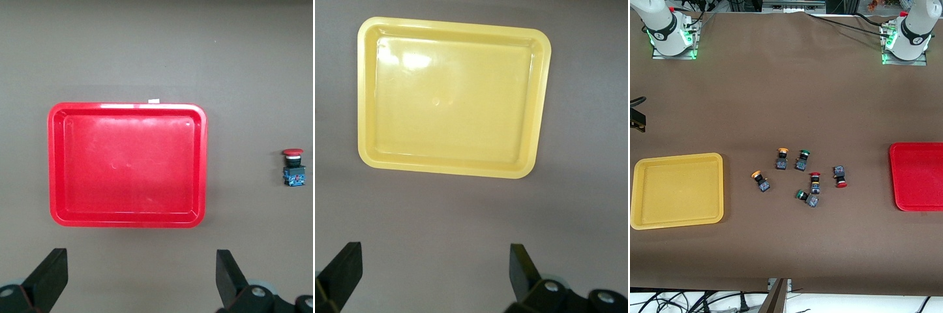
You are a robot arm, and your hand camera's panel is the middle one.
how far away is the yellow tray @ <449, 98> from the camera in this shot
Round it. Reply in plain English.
The range from the camera to the yellow tray @ <449, 98> is 19 inches.
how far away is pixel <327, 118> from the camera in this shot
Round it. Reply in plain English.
The range from the camera to pixel <327, 118> is 18 inches.
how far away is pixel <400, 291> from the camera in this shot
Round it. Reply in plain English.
The range from the camera to pixel <400, 291> is 22 inches.
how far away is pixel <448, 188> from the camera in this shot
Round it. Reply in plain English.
The range from the camera to pixel <448, 188> is 20 inches.
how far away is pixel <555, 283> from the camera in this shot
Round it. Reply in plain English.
The range from the camera to pixel <555, 283> is 4 inches.
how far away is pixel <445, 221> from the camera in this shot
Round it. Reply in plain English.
The range from the camera to pixel <445, 221> is 21 inches.
